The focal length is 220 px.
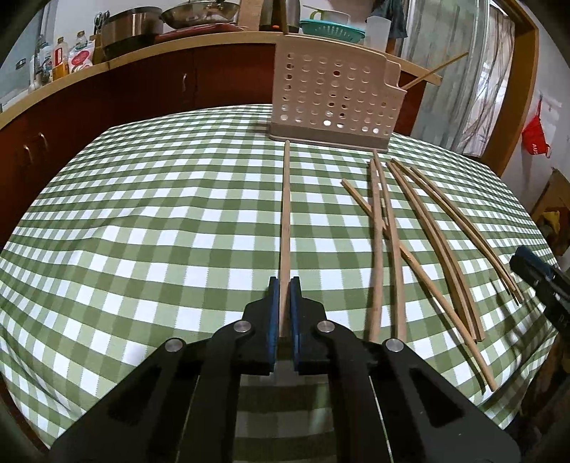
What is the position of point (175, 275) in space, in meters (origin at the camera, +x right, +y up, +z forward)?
(-0.071, -0.030, 0.128)

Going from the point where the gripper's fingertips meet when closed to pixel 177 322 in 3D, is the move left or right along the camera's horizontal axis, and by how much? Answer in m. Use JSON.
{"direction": "left", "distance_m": 0.062}

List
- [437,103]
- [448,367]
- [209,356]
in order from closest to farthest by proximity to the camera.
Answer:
[209,356]
[448,367]
[437,103]

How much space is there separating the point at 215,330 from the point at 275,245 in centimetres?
7.1

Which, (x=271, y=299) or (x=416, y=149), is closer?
(x=271, y=299)

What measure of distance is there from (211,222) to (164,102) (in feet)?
2.197

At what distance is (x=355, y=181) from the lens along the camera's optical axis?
0.746 ft

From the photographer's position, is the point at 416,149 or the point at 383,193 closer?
the point at 383,193

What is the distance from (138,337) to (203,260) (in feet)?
0.225

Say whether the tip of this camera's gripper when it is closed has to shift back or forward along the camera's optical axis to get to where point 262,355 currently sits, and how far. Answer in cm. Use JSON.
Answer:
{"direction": "back", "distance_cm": 6.4}

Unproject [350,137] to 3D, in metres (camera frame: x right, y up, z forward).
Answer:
(0.091, 0.129, 0.278)

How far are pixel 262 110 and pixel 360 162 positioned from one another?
0.244 m

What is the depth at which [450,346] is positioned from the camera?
103 millimetres

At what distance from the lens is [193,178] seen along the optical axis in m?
0.204

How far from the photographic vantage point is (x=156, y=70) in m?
0.471

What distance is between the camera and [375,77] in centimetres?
21.0

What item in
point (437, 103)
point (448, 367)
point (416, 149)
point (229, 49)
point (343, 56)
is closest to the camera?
point (448, 367)

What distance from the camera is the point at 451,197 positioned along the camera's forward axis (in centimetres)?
24.0

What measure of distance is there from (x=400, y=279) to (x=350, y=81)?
0.232 metres

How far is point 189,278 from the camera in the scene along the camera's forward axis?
0.128m

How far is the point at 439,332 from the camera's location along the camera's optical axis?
0.369ft

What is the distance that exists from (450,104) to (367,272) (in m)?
1.845

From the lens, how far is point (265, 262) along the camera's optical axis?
14.4cm

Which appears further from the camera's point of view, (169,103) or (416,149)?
(169,103)

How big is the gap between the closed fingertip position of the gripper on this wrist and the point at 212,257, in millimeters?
52

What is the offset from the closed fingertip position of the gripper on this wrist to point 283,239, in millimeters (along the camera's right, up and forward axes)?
(-1, 28, 26)

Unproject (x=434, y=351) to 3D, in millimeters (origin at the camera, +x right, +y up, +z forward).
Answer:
(98, -80, 103)
